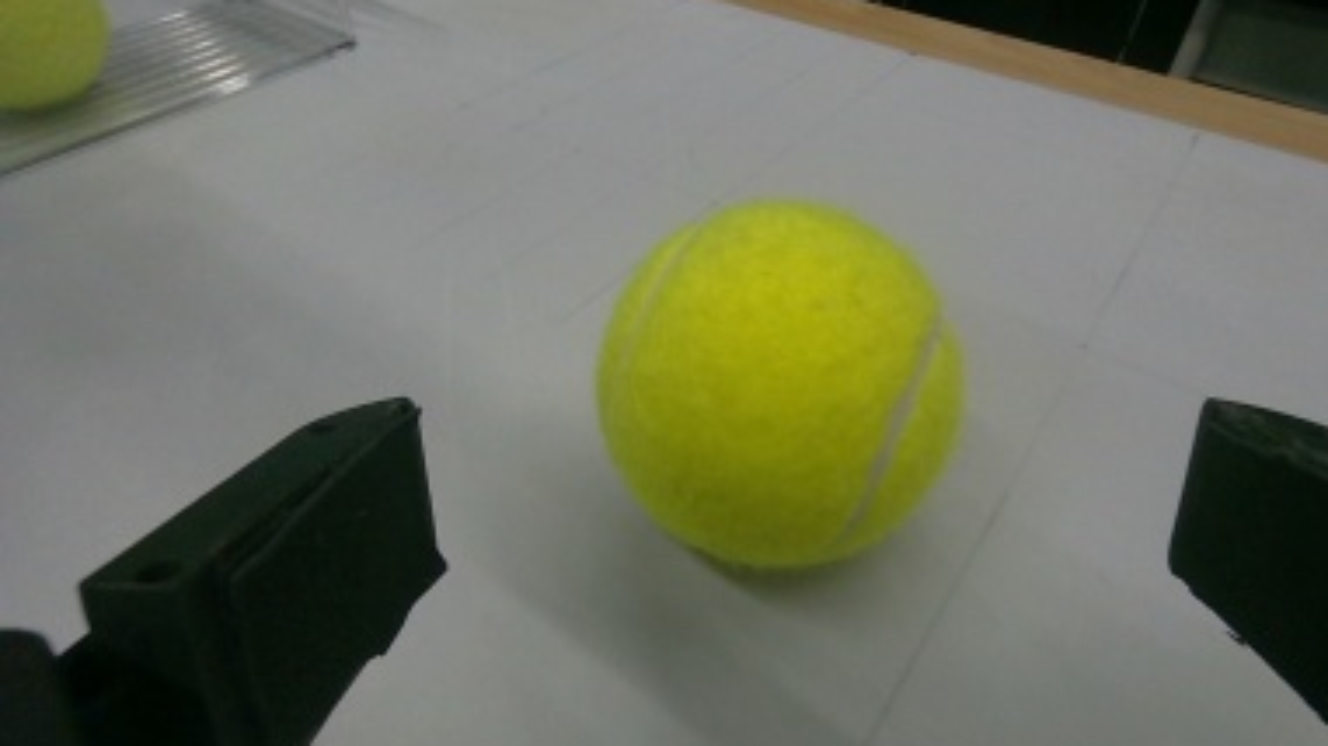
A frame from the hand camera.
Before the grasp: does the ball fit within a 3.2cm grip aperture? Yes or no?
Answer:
No
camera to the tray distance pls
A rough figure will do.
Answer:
30cm
